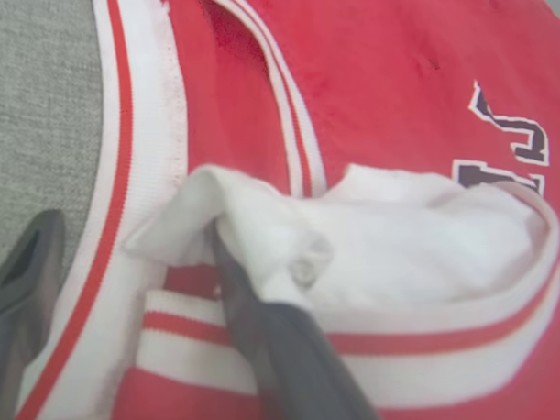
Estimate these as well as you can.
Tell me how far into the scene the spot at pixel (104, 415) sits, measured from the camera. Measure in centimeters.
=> around 8.9 centimeters
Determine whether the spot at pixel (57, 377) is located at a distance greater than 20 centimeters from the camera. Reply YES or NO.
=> NO
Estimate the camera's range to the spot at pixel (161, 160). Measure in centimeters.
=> around 11.5 centimeters
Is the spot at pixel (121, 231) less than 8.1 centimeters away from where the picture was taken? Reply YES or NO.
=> NO
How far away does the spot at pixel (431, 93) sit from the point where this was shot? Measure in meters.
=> around 0.199 meters
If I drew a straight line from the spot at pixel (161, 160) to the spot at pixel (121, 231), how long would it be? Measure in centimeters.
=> around 2.3 centimeters
